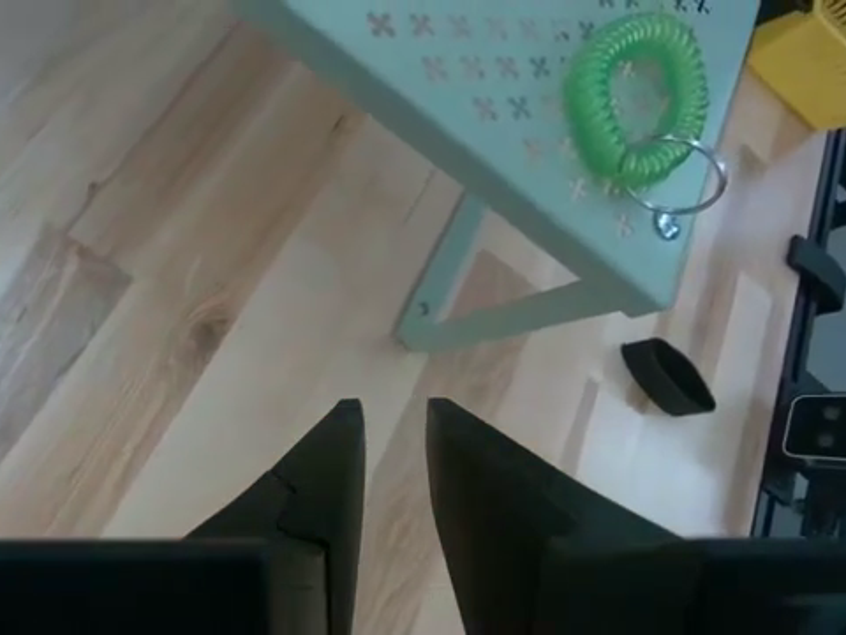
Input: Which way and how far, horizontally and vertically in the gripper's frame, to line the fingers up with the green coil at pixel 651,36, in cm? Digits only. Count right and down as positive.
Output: (7.5, -7.7)
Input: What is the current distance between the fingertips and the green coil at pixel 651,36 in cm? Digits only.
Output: 13.5
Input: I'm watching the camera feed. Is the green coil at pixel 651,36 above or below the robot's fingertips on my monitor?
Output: above
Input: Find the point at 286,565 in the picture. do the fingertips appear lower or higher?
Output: higher
